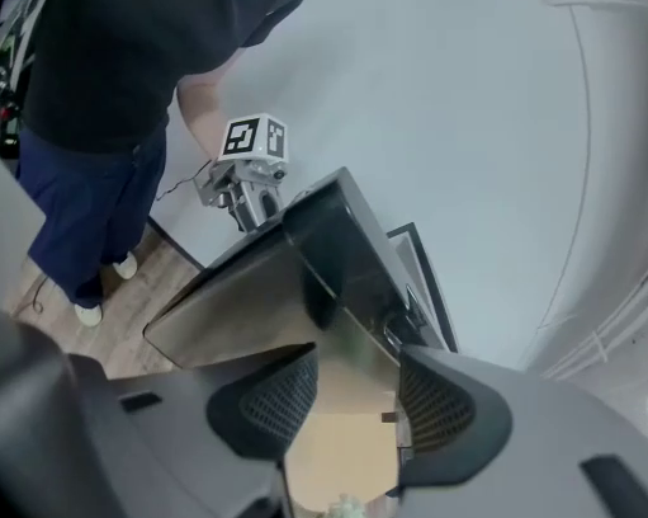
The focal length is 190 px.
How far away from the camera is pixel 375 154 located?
58.2 centimetres

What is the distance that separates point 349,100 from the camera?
0.481 m

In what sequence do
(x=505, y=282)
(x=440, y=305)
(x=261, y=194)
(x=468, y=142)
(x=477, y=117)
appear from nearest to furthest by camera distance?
(x=261, y=194) → (x=440, y=305) → (x=477, y=117) → (x=468, y=142) → (x=505, y=282)

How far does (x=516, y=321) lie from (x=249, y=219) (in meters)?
2.217

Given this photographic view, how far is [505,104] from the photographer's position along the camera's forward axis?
0.342m

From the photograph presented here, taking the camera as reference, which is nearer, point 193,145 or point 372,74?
point 372,74

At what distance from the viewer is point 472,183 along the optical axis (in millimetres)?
569

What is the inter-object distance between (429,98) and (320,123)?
359mm

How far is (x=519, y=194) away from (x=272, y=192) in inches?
37.54

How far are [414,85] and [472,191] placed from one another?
455 mm

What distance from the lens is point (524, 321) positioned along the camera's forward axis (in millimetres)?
1199

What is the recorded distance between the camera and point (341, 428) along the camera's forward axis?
2.010ft

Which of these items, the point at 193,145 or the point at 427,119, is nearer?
the point at 427,119

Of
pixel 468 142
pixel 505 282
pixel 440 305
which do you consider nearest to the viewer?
pixel 440 305

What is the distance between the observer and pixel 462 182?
0.576 m

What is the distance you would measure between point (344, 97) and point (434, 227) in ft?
2.043

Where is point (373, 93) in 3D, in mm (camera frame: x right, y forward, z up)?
(130, 451, 503)

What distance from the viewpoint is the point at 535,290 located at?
91.1 centimetres

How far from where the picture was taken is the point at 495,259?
0.792 m

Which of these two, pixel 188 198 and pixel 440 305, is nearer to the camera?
pixel 440 305

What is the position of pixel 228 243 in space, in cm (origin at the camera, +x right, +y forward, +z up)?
(-48.7, 95.2, 7.7)

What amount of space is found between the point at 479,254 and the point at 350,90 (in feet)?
3.112

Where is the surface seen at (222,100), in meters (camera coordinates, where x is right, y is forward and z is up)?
(-0.375, 0.522, 0.533)
